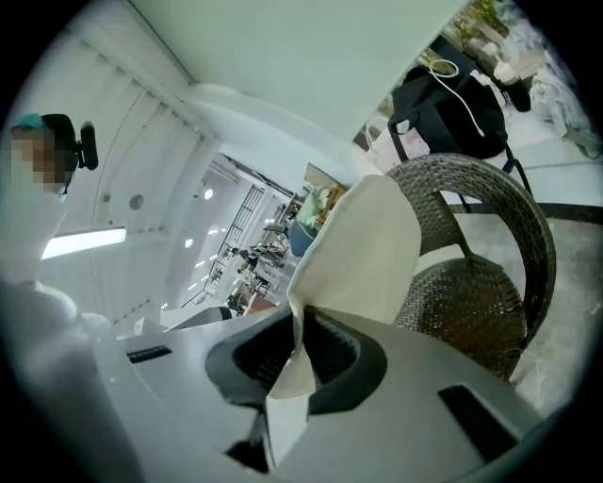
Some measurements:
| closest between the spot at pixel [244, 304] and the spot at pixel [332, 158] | spot at pixel [332, 158] |
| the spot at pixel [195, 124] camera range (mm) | 1346 |
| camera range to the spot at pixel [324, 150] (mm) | 1005 |
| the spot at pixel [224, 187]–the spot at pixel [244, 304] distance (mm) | 4773 |
